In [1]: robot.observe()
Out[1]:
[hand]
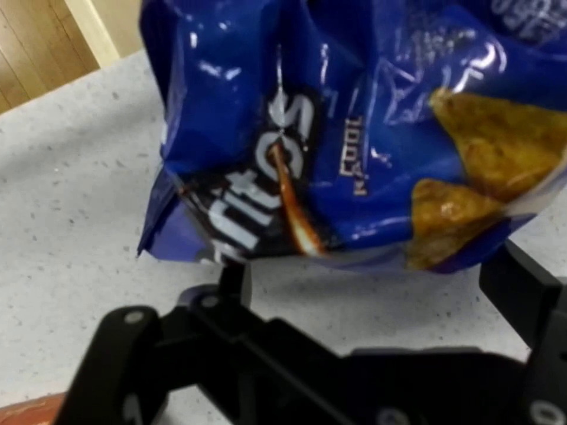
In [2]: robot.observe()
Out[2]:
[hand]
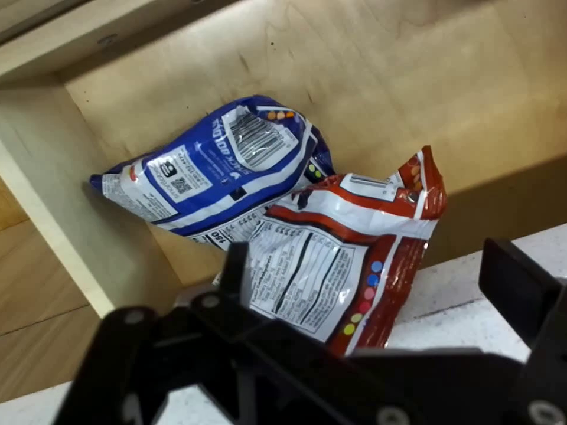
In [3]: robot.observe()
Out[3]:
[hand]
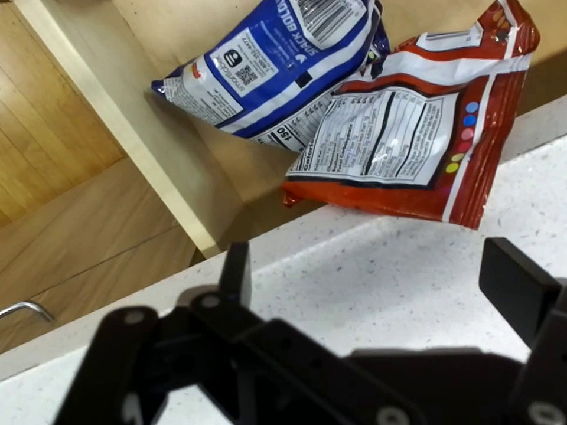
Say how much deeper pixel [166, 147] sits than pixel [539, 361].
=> Looks like 0.194 meters.
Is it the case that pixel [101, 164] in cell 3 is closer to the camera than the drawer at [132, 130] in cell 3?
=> No.
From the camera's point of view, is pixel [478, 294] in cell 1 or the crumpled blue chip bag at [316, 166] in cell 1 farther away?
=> Pixel [478, 294] in cell 1 is more distant.
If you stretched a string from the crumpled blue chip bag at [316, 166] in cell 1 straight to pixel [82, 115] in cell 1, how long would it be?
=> It's about 0.107 meters.
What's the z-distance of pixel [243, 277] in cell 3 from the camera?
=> Estimated at 0.133 meters.
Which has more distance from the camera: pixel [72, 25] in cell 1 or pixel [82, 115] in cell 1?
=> Farther: pixel [72, 25] in cell 1
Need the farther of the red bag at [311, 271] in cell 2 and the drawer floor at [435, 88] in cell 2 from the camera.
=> The drawer floor is deeper.
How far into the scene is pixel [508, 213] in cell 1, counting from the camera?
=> Approximately 0.101 meters.
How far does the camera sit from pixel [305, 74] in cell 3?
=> I'd estimate 0.262 meters.
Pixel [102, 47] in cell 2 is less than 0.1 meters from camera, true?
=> No.
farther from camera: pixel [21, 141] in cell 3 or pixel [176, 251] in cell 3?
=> I think pixel [21, 141] in cell 3.
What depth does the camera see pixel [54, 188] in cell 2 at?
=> Estimated at 0.262 meters.
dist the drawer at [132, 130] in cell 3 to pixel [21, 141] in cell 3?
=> It's about 1.024 meters.
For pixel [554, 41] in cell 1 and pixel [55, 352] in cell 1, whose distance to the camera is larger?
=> My answer is pixel [55, 352] in cell 1.
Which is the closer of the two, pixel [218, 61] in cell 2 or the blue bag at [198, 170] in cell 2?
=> the blue bag at [198, 170] in cell 2
